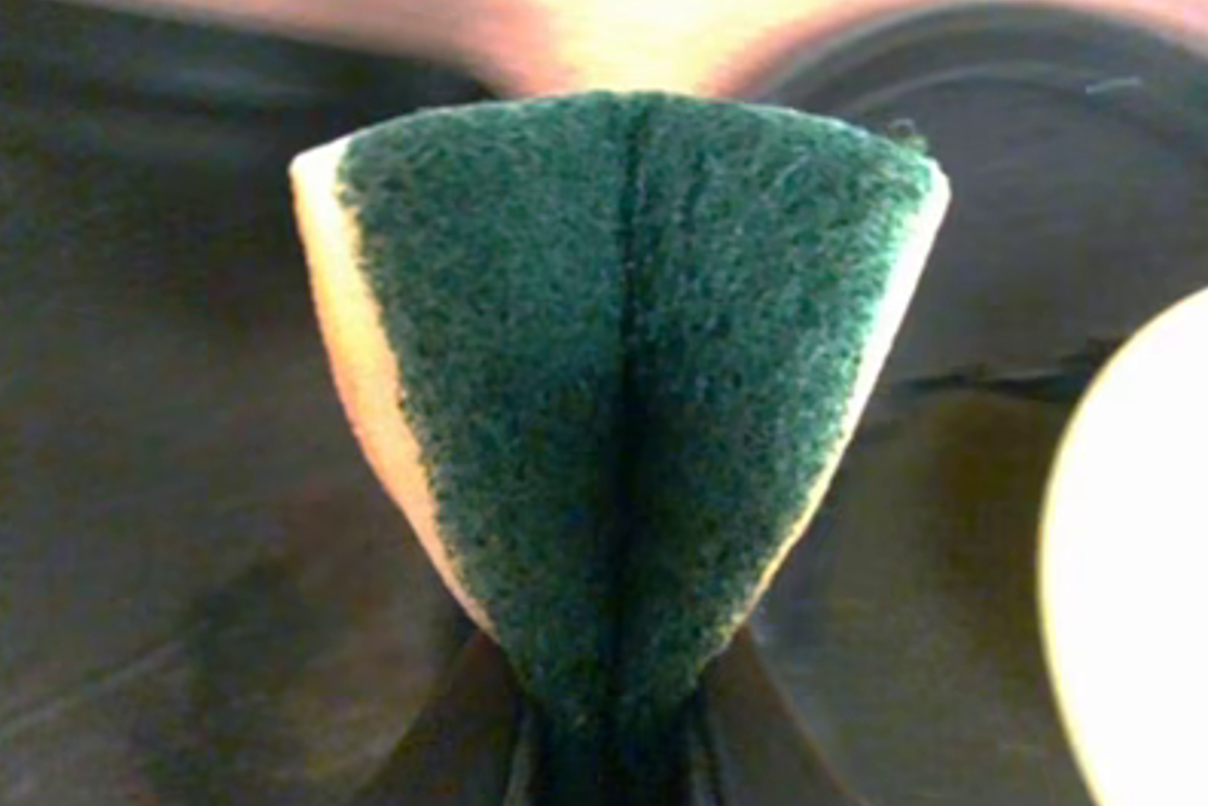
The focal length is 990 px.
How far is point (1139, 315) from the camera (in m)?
0.33
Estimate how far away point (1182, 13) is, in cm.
39.2
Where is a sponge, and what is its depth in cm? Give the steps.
Pixel: (614, 267)
Edge pixels: (313, 275), (819, 497)
Size in the image = sqrt((819 - 313)**2 + (497 - 275)**2) = 553 px
Physical size ~ 4.7 cm
Distance = focal length * physical size / size in the image = 990 * 4.7 / 553 = 8.4 cm
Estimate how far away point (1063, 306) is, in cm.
31.8
